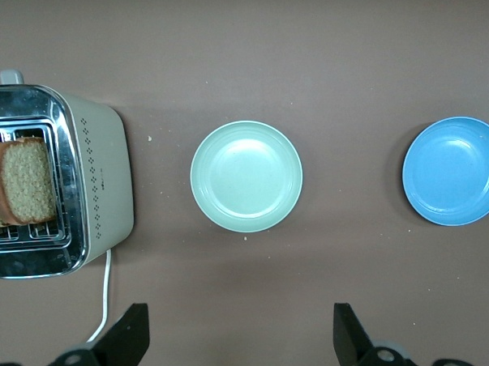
<question>If the toaster were pushed a little toward the right edge of the frame, would it get farther from the centre?</question>
<answer>no</answer>
<question>Suppose the toaster gets flicked horizontally so it crosses the whole picture before leaving. Does it go right or left?</question>
<answer>right</answer>
